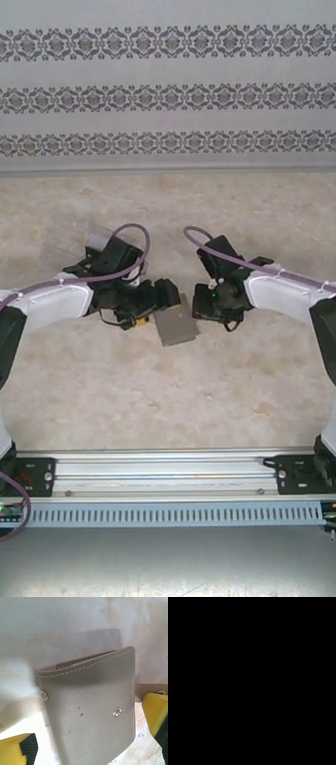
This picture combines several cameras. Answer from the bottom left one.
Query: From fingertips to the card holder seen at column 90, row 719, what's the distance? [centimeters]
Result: 2.9 cm
